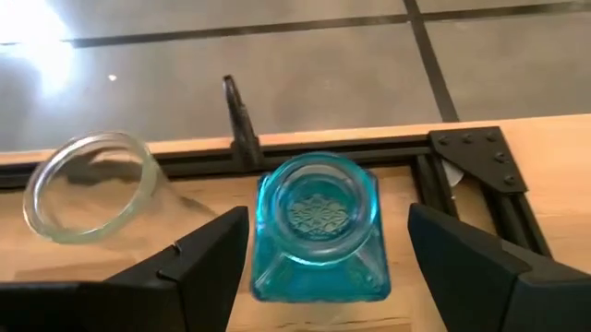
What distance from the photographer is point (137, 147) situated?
0.119m

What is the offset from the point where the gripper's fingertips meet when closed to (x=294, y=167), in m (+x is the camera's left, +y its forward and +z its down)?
(0.013, 0.007, -0.018)

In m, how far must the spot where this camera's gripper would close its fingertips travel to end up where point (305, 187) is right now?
0.015

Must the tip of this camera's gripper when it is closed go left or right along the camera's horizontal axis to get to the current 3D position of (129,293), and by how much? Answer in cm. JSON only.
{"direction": "left", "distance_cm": 3.6}

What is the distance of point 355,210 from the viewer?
0.108 meters

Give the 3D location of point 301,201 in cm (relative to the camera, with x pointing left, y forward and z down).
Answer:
(0.0, 11.2, 1.3)

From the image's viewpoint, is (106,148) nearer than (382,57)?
Yes

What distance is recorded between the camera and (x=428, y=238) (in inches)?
3.59

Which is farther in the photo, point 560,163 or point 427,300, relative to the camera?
point 560,163

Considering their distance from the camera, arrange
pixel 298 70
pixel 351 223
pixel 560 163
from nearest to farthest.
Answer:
1. pixel 351 223
2. pixel 560 163
3. pixel 298 70

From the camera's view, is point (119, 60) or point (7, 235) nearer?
point (7, 235)

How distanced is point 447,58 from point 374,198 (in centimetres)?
167.6

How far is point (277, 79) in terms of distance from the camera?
4.947ft

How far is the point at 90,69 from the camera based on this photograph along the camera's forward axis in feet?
5.306

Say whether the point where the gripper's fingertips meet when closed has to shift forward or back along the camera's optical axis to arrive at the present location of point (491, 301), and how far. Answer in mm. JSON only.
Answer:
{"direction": "back", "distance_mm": 43}

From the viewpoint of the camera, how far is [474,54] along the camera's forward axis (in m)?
1.524

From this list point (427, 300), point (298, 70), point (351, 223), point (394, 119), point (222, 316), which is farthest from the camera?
point (298, 70)

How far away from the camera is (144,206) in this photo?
112 mm

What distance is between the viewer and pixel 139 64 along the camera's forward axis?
5.301 feet

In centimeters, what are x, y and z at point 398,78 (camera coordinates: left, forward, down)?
(-47.3, 146.7, -42.9)

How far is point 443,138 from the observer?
253mm

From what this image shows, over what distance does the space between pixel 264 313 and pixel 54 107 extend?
1.808m

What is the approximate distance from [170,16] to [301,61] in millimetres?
898

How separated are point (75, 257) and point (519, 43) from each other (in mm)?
1979

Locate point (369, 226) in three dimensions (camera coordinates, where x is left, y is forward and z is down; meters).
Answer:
(-0.024, 0.105, 0.021)

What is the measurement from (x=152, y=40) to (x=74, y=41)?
47.3cm

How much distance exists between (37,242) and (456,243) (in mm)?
317
